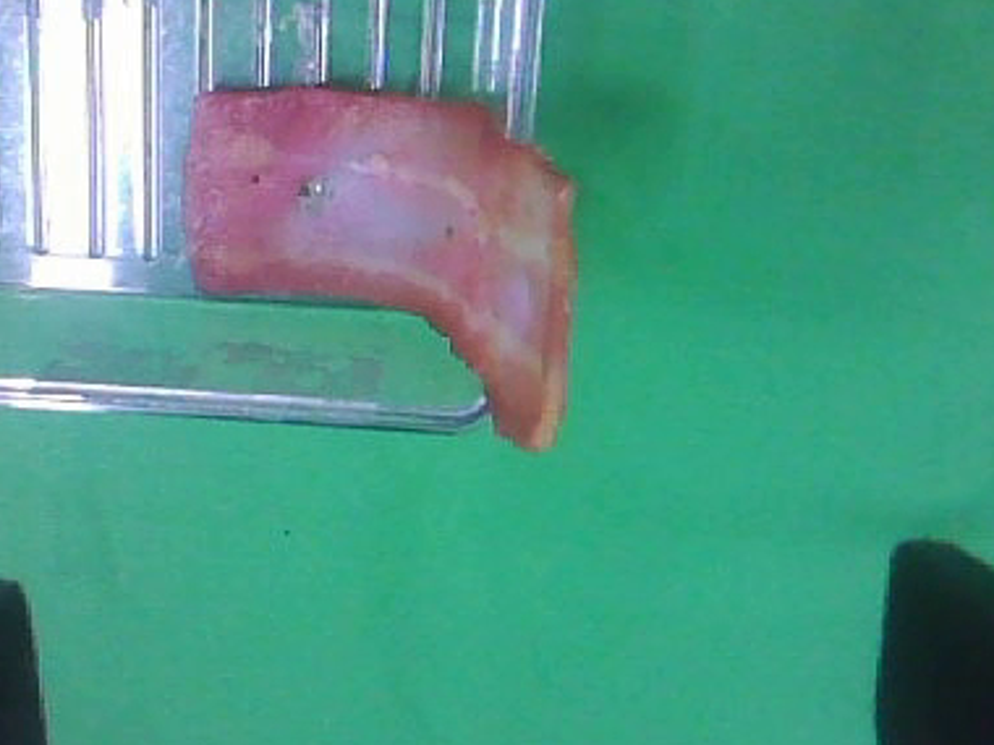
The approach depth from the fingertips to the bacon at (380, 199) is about 15 cm.
